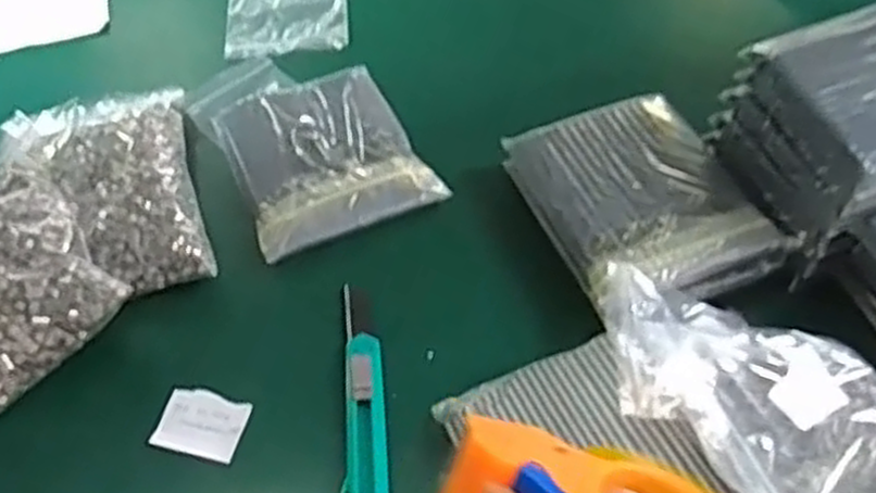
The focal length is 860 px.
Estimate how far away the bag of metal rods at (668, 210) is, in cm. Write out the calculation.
Opposite edges: (586, 111), (710, 297)
Real span ≈ 16.9 cm
Apparent span = √((710 - 586)² + (297 - 111)²) = 224 px
Distance from the camera = focal length × real span / apparent span = 860 × 16.9 / 224 = 64.9 cm
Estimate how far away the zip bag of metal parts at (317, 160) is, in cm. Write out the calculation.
Opposite edges: (256, 58), (349, 232)
Real span ≈ 16.8 cm
Apparent span = √((349 - 256)² + (232 - 58)²) = 197 px
Distance from the camera = focal length × real span / apparent span = 860 × 16.8 / 197 = 73.3 cm
